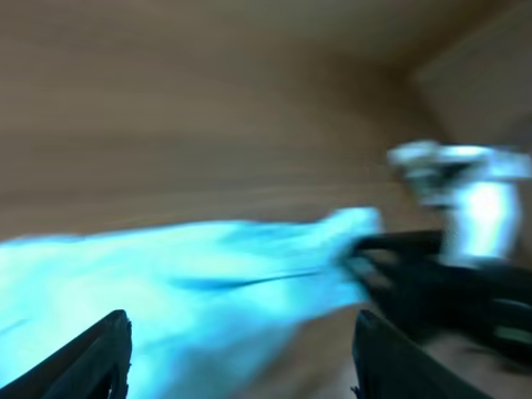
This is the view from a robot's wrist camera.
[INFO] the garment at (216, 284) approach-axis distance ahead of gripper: 12 cm
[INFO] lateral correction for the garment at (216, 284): Left
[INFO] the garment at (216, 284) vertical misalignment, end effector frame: 8 cm down
